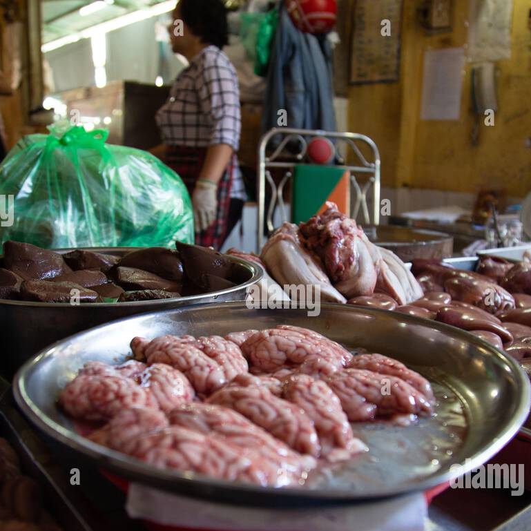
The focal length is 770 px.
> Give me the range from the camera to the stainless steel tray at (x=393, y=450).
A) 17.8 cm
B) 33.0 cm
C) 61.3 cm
C
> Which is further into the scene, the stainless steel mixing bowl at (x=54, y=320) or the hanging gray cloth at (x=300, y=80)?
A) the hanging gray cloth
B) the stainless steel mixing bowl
A
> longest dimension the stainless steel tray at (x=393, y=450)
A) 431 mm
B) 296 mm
A
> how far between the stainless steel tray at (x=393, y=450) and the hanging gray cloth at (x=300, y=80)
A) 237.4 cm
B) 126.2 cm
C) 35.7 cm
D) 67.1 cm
A
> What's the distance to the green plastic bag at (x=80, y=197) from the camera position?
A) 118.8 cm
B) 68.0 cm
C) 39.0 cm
A
